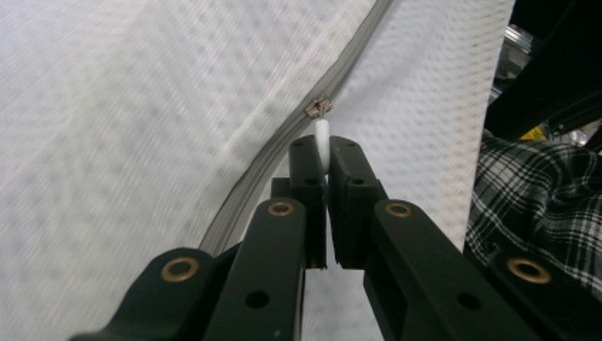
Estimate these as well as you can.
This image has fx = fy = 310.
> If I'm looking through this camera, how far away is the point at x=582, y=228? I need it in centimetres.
about 22.4 cm
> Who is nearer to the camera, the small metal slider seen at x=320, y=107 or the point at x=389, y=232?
the point at x=389, y=232
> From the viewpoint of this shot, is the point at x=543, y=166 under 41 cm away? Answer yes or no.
yes
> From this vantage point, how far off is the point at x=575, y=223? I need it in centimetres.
about 23.0 cm
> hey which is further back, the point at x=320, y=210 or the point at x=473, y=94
the point at x=473, y=94
